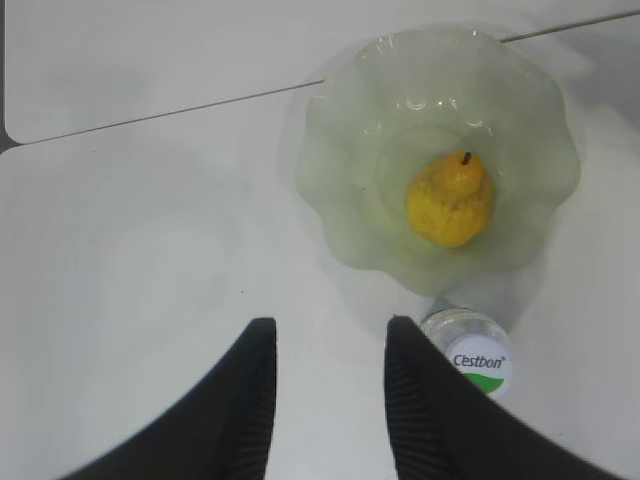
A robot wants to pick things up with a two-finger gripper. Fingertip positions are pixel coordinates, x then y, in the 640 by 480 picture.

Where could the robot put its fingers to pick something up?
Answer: [[296, 142], [371, 172]]

